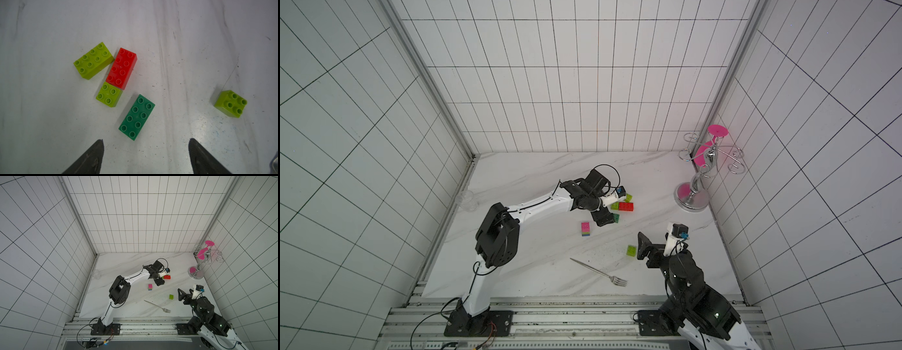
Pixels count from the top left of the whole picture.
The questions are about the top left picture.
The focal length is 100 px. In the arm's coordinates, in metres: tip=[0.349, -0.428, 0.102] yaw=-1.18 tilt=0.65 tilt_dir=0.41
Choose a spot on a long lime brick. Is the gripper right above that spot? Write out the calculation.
Long lime brick: pixel (93, 60)
Going straight down, the gripper lands at: (144, 126)
Offset right in the picture ≈ -0.089 m
Offset up in the picture ≈ 0.107 m
Picture right, in the arm's axes = (cos(yaw), sin(yaw)) = (cos(-1.18), sin(-1.18)) = (0.381, -0.925)
Picture up, in the arm's axes = (-sin(yaw), cos(yaw)) = (0.925, 0.381)
Move = offset right × picture right + offset up × picture up = -0.089 × (0.381, -0.925) + 0.107 × (0.925, 0.381) = (0.065, 0.123) m
Goal = tip + move = (0.349, -0.428) + (0.065, 0.123) = (0.414, -0.305) m
Distance to move = √(0.065² + 0.123²) = 0.139 m
Lined up (within 0.02 m)? 0.139 ≥ 0.02, so no
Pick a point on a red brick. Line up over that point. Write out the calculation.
Red brick: pixel (121, 68)
Going straight down, the gripper lands at: (144, 126)
Offset right in the picture ≈ -0.039 m
Offset up in the picture ≈ 0.093 m
Picture right, in the arm's axes = (cos(yaw), sin(yaw)) = (cos(-1.18), sin(-1.18)) = (0.381, -0.925)
Picture up, in the arm's axes = (-sin(yaw), cos(yaw)) = (0.925, 0.381)
Move = offset right × picture right + offset up × picture up = -0.039 × (0.381, -0.925) + 0.093 × (0.925, 0.381) = (0.071, 0.072) m
Goal = tip + move = (0.349, -0.428) + (0.071, 0.072) = (0.420, -0.356) m
Distance to move = √(0.071² + 0.072²) = 0.101 m
Already lined up (within 0.02 m)? 0.101 ≥ 0.02, so no
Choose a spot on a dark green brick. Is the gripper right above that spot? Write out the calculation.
Dark green brick: pixel (137, 117)
Going straight down, the gripper lands at: (144, 126)
Offset right in the picture ≈ -0.013 m
Offset up in the picture ≈ 0.016 m
Picture right, in the arm's axes = (cos(yaw), sin(yaw)) = (cos(-1.18), sin(-1.18)) = (0.381, -0.925)
Picture up, in the arm's axes = (-sin(yaw), cos(yaw)) = (0.925, 0.381)
Move = offset right × picture right + offset up × picture up = -0.013 × (0.381, -0.925) + 0.016 × (0.925, 0.381) = (0.010, 0.018) m
Goal = tip + move = (0.349, -0.428) + (0.010, 0.018) = (0.359, -0.410) m
Distance to move = √(0.010² + 0.018²) = 0.021 m
Lined up (within 0.02 m)? 0.021 ≥ 0.02, so no
